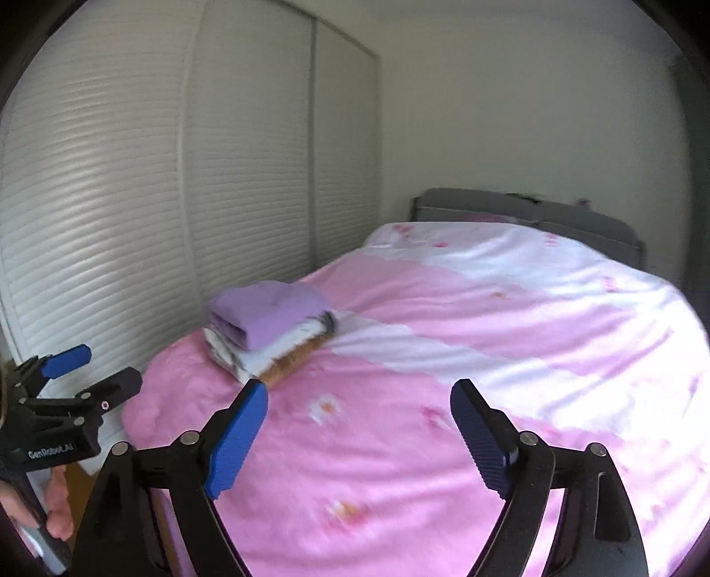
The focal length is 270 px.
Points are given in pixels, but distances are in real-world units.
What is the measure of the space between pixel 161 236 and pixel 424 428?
112.5 cm

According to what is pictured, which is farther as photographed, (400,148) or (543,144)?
(400,148)

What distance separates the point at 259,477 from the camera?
301 millimetres

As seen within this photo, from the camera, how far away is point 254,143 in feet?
3.73

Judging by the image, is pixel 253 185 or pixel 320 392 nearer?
pixel 320 392

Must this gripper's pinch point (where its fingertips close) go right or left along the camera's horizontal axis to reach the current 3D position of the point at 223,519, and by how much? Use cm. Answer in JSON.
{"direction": "left", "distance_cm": 18.7}

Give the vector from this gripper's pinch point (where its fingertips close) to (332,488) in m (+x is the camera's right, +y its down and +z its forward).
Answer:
(-0.032, 0.194, 0.156)

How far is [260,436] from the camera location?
14.55 inches

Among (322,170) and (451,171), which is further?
(451,171)

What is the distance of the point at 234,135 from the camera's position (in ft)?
3.35

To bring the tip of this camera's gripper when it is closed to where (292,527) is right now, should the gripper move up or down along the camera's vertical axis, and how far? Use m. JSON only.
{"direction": "down", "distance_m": 0.228}

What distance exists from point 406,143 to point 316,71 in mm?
1065

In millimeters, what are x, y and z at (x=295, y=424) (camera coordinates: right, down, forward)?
(-99, 191, 396)

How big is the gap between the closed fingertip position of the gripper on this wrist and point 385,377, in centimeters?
37.0

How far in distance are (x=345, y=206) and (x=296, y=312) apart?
165.9 cm

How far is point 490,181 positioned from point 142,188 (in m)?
2.28

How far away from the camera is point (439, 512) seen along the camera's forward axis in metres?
0.25

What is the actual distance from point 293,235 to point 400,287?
1.05 m

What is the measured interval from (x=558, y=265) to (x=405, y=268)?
1.653ft

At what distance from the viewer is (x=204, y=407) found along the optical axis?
430 mm

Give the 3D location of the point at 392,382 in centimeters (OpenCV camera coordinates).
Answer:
(6.3, 13.8, 46.6)

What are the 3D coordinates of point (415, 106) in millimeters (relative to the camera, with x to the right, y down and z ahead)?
(509, -1746, 1904)

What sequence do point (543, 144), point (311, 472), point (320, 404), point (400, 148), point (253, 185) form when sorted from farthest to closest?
point (400, 148), point (543, 144), point (253, 185), point (320, 404), point (311, 472)

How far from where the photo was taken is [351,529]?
0.767 ft

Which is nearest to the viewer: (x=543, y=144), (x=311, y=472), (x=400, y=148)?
(x=311, y=472)

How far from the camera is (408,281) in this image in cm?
76.4

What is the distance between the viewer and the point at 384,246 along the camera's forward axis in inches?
43.04
